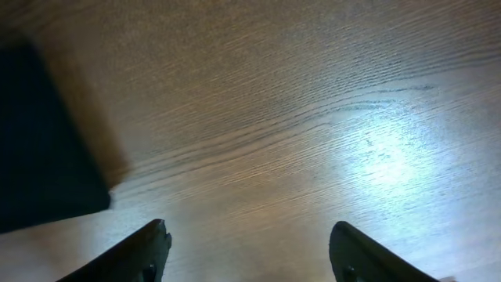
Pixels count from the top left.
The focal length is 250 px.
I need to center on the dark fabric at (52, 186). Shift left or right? left
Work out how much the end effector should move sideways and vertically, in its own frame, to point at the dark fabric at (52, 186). left by 209 mm, down by 85 mm
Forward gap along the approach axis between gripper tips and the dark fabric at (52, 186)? 150 mm
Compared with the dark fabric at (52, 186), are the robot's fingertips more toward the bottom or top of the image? bottom
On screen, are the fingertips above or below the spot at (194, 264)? above
